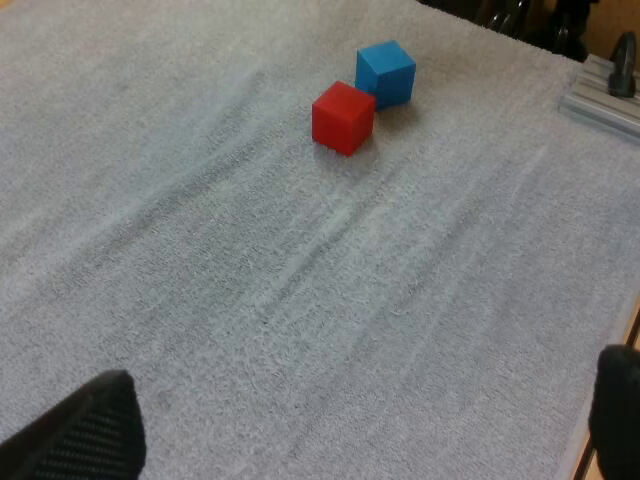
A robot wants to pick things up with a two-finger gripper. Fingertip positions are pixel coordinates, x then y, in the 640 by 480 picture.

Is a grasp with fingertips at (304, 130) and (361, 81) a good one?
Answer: No

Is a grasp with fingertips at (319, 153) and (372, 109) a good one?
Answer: Yes

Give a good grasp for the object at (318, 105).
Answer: [[309, 107], [374, 153]]

